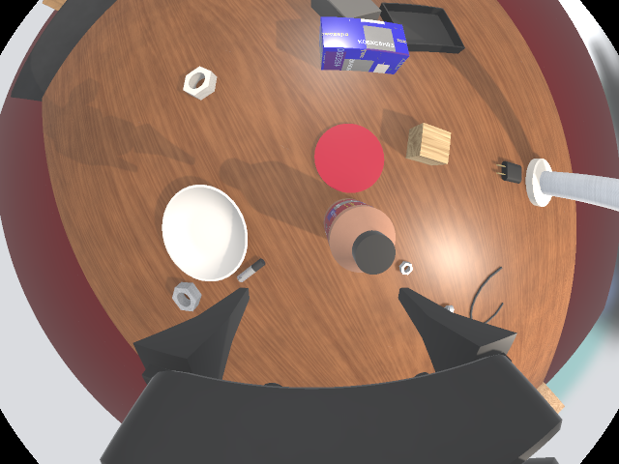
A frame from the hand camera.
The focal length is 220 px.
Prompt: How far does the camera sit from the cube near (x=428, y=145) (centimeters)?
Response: Around 21.2 cm

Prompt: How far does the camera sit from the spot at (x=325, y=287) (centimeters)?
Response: Around 29.3 cm

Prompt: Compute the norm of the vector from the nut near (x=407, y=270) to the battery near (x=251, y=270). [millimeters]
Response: Around 210 mm

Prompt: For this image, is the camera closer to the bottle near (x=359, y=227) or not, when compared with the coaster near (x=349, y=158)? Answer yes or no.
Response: Yes

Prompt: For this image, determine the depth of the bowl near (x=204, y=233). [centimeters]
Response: Around 27.3 cm

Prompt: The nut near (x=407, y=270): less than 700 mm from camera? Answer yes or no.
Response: Yes

